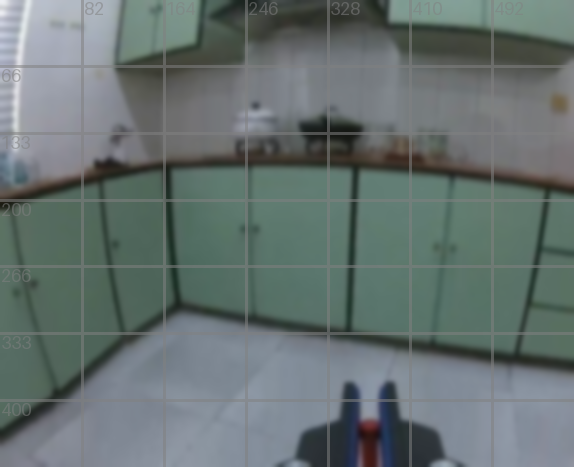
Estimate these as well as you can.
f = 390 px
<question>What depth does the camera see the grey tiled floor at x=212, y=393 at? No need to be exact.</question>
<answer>roughly 1.3 meters</answer>
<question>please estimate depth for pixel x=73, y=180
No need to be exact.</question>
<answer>roughly 1.4 meters</answer>
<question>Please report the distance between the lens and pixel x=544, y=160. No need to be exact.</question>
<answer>roughly 1.6 meters</answer>
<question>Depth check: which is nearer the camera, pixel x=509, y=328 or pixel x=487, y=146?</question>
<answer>pixel x=509, y=328</answer>
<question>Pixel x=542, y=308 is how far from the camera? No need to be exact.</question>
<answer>roughly 1.3 meters</answer>
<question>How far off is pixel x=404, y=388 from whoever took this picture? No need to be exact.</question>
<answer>roughly 1.3 meters</answer>
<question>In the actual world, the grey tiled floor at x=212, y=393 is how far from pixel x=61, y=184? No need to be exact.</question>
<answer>roughly 1.0 meters</answer>
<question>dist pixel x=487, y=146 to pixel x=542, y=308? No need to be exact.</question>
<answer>roughly 0.9 meters</answer>
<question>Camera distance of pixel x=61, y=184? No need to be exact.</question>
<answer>roughly 1.3 meters</answer>
